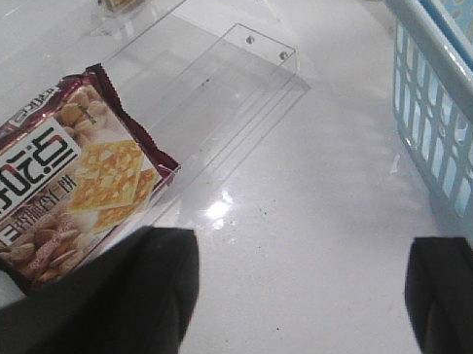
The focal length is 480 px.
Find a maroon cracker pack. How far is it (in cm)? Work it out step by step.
Pixel: (79, 165)
Endpoints: (14, 116), (106, 234)
Size in pixels = √((106 - 14)² + (234 - 116)²) = 150 px
Actual size ≈ 11.0 cm
Distance from the camera = focal length · actual size / size in pixels = 480 · 11.0 / 150 = 35.2 cm
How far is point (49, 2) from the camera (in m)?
0.598
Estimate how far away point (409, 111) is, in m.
0.403
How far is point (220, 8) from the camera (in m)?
0.582
